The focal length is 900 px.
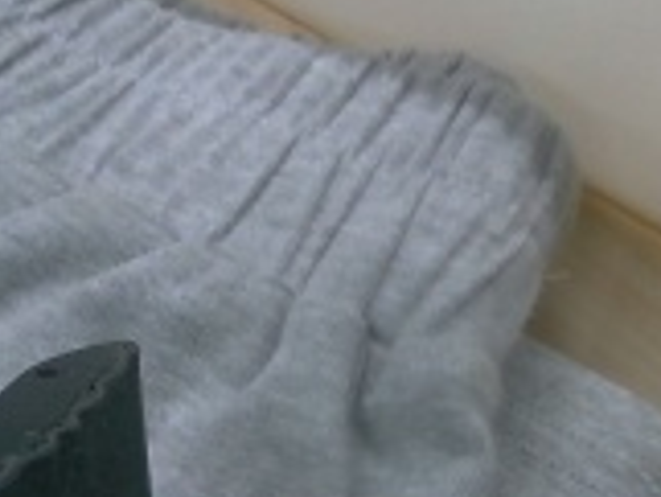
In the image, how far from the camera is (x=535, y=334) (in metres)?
0.155

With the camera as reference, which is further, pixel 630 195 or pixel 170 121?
pixel 170 121

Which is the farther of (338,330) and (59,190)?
(59,190)

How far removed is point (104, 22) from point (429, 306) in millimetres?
118

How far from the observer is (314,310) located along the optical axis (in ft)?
0.515

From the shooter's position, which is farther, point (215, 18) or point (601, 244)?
point (215, 18)

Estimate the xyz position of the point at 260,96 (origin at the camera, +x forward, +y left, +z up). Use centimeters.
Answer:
(19.7, 1.5, 3.2)

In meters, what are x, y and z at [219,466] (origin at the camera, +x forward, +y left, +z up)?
(0.131, 0.016, -0.032)

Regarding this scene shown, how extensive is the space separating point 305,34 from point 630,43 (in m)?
0.092

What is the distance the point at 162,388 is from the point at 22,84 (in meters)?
0.093

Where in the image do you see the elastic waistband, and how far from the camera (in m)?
[203,84], 0.203 m

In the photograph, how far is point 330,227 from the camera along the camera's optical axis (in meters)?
0.169

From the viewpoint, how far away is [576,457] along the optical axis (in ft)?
0.417

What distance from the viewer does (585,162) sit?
168 mm

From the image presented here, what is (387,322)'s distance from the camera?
15.2 centimetres

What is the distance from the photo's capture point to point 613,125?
0.511 ft

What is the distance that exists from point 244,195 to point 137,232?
0.071 ft

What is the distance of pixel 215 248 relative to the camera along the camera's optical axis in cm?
17.1
